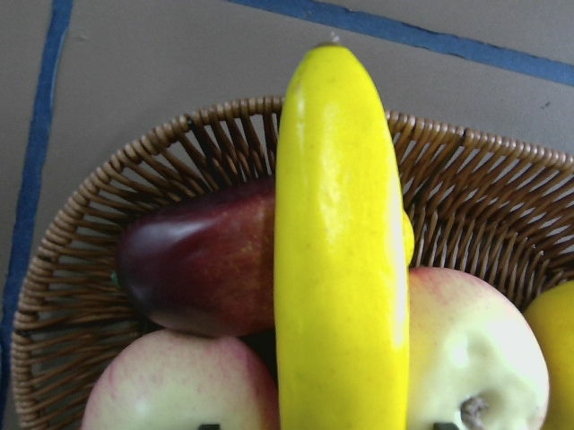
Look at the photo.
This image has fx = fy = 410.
The spot at (79, 193) and the spot at (216, 71): how much farther off is the second one? Give it in centimetres. Round it. Just the number. 4
The spot at (108, 392) and the spot at (4, 258): how much farther off is the second one? Give it in centimetres. Round it. Just the number. 6
The spot at (231, 296) and the spot at (156, 20): how much farther off is the second one? Give it in centimetres. Round it. Just the number. 5
how far away is the spot at (349, 153) from the camera in this shot
Give it in centimetres. Round it. Just the number. 12
Any idea how far the spot at (4, 258) is from the spot at (231, 296)? Give it in centimetres. Round it. Just the number. 13
